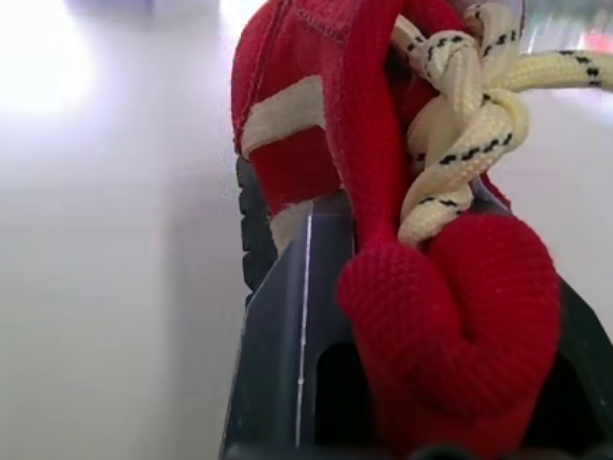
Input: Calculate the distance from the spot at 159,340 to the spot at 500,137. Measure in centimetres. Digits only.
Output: 13.5
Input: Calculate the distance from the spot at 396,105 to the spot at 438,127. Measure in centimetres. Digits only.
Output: 0.8
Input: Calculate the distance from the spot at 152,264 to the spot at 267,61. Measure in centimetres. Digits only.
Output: 10.3
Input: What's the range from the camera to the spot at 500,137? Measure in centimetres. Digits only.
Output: 6.4
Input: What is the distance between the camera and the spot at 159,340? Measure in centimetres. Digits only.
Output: 17.2
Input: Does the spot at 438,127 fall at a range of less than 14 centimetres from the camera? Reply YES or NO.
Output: YES
